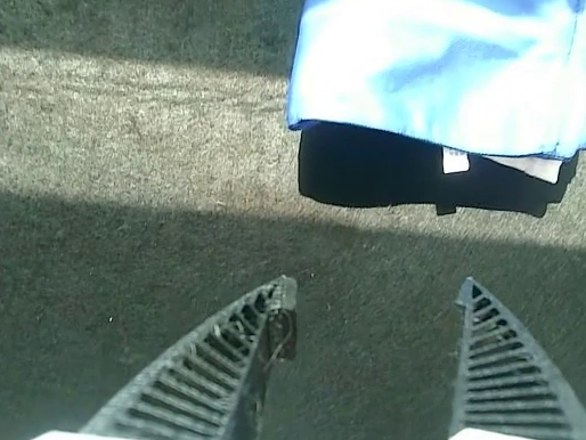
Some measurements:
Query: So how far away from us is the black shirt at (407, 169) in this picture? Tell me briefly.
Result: Around 315 mm.
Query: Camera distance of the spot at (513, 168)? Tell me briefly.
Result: I'd estimate 324 mm.
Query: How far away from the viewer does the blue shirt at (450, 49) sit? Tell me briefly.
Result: Around 266 mm.
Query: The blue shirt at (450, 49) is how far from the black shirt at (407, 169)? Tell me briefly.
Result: About 76 mm.
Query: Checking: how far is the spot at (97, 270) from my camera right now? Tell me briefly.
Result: 286 mm.
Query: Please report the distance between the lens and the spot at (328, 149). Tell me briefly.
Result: About 310 mm from the camera.
